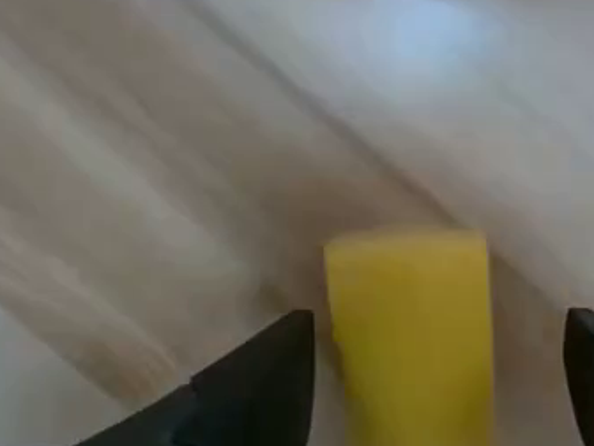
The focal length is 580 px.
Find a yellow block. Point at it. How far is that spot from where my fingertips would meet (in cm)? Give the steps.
Where the fingertips would meet: pixel (436, 338), depth ≈ 10.9 cm
Yellow block: pixel (405, 276), depth ≈ 9.6 cm
Forward = object depth - fingertip depth = 9.6 - 10.9 = -1.3 cm
Right of the fingertips ≈ -0.6 cm
Down from the fingertips ≈ -1.2 cm
Distance = √(forward² + right² + down²) = √((-1.3)² + (-0.6)² + (-1.2)²) = 1.9 cm
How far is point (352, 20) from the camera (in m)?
0.113
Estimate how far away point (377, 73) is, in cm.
11.4
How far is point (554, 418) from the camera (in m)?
0.125
